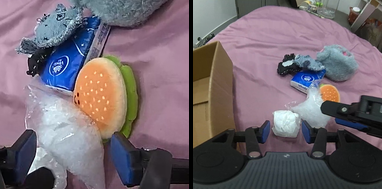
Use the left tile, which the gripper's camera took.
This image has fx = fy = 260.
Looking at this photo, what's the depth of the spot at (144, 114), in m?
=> 0.180 m
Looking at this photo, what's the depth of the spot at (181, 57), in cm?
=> 17.2 cm
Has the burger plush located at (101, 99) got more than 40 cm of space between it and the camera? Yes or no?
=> No
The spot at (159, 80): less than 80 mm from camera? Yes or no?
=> No
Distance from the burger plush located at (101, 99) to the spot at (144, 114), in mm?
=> 33 mm
